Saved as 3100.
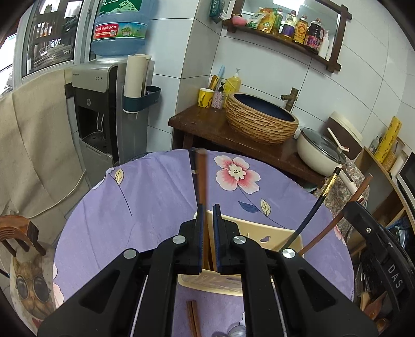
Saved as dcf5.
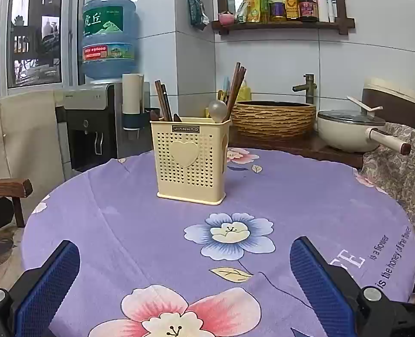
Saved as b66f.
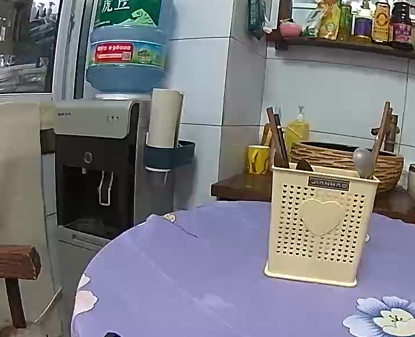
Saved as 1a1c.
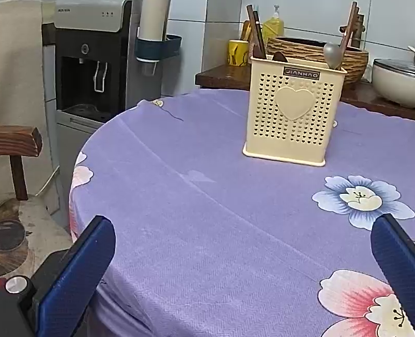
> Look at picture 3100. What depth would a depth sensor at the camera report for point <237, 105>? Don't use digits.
sixty-four centimetres
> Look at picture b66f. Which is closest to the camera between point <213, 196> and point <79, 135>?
point <79, 135>
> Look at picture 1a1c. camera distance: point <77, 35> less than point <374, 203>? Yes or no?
no
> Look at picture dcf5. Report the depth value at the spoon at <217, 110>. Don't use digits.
forty-eight centimetres
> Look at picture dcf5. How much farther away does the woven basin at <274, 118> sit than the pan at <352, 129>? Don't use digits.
seventeen centimetres
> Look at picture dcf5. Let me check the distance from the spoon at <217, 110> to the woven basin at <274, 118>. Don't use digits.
fifty-five centimetres
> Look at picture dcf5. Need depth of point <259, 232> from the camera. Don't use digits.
forty centimetres
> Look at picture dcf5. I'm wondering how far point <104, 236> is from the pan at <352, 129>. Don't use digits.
eighty-two centimetres
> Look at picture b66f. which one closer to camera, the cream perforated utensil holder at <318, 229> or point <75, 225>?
the cream perforated utensil holder at <318, 229>
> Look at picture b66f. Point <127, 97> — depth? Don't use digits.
one hundred three centimetres
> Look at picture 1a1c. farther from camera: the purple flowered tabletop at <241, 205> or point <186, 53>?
point <186, 53>
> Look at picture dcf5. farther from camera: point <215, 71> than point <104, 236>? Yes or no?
yes
